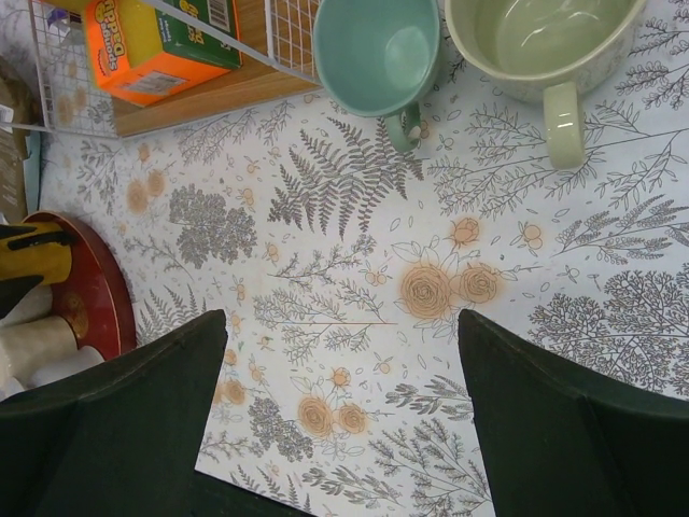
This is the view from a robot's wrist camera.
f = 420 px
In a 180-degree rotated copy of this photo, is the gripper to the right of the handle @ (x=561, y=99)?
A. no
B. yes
B. yes
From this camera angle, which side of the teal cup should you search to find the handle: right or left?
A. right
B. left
A. right
